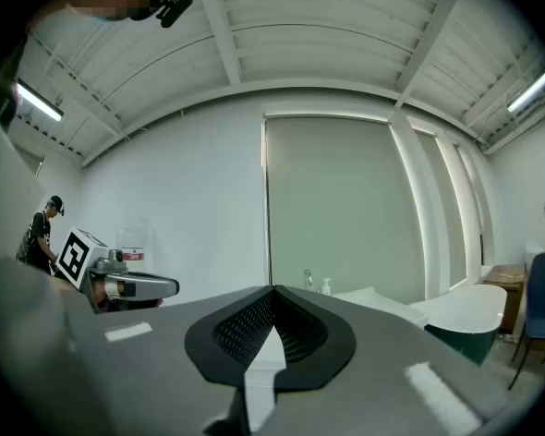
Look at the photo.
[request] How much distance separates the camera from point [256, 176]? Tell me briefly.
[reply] Roughly 1042 mm.
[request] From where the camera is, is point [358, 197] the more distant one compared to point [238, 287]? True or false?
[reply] true
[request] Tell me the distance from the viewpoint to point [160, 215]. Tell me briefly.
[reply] About 1054 mm from the camera.
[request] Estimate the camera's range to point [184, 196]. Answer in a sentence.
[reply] I'd say 1066 mm.
